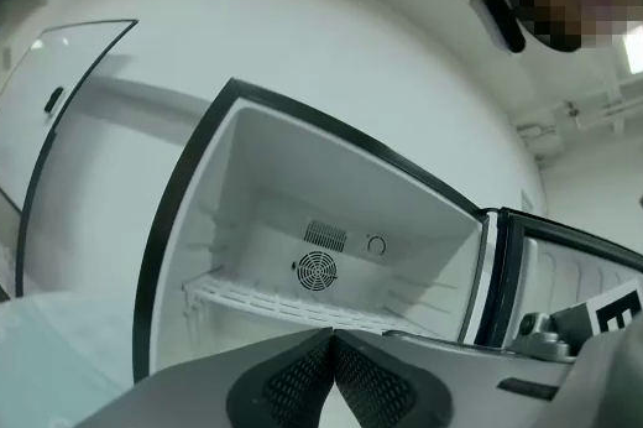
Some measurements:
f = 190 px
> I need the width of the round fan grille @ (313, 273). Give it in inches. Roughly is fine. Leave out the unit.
3
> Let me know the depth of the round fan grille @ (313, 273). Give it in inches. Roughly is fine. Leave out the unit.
14
